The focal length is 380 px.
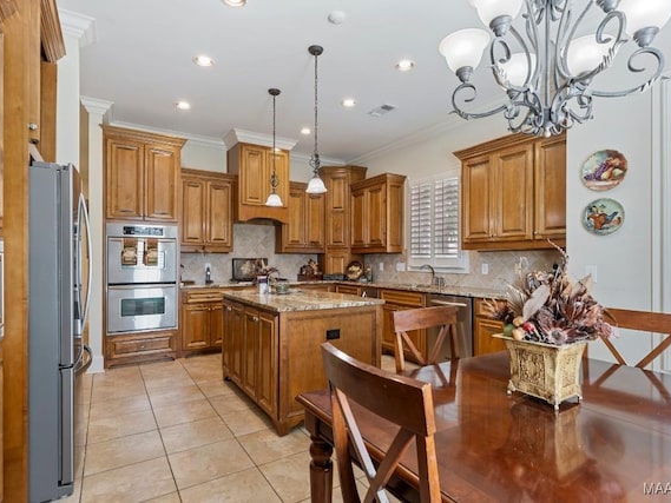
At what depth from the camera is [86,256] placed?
2626 mm

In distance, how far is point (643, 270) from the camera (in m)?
2.51

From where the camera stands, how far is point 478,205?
3.99 m

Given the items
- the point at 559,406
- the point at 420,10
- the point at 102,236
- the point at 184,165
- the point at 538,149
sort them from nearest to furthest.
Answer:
the point at 559,406 < the point at 420,10 < the point at 538,149 < the point at 102,236 < the point at 184,165

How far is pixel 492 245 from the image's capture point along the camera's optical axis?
3.89 meters

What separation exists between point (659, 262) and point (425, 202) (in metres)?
2.95

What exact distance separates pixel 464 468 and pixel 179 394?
3214 millimetres

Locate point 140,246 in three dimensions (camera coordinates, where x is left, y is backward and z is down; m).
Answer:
(2.22, -4.43, -0.05)

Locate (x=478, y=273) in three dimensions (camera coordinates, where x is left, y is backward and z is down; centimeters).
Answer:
(-166, -443, 26)

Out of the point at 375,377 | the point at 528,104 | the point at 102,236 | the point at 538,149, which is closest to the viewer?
the point at 375,377

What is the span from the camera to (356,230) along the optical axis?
19.5 feet

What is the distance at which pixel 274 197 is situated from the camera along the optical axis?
3953 millimetres

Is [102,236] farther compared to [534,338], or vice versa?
[102,236]

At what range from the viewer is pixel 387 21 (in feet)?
9.09

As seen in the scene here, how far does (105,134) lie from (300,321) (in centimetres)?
328

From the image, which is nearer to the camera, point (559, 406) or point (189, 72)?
point (559, 406)

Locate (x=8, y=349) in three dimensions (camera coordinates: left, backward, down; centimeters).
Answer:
(149, -178, 45)

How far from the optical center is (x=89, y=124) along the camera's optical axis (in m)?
4.21

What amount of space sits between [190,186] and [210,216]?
0.45m

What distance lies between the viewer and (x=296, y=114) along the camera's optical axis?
4626 mm

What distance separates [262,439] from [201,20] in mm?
2997

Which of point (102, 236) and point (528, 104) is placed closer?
point (528, 104)

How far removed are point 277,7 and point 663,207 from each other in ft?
9.39
